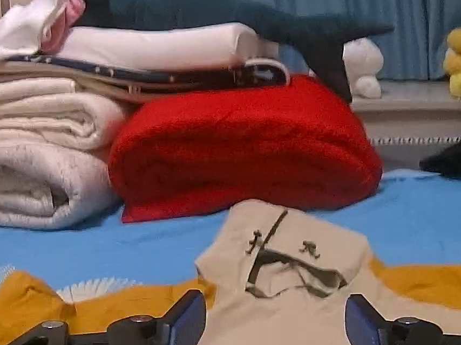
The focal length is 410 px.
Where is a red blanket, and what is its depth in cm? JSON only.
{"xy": [287, 146], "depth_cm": 74.4}
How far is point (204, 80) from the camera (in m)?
0.83
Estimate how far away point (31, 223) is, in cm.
84.3
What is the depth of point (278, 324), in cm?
48.1
